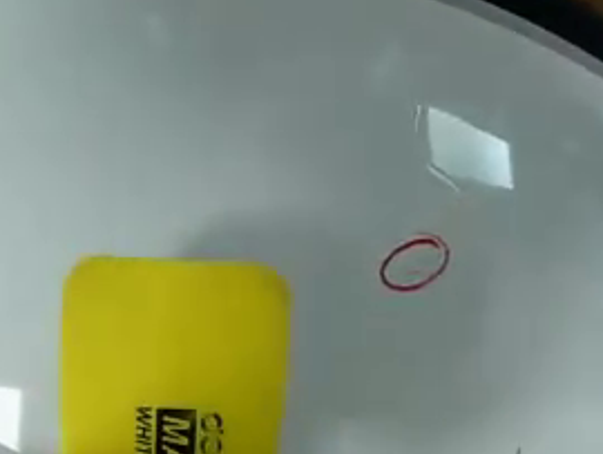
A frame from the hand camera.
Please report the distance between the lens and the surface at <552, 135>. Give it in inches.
9.3 in
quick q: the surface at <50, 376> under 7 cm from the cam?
No
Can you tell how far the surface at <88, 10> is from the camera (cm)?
18.2 cm
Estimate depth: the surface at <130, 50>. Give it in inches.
7.2 in
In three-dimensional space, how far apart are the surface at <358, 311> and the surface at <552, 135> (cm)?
15.9 cm
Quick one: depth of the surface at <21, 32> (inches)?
6.8 in
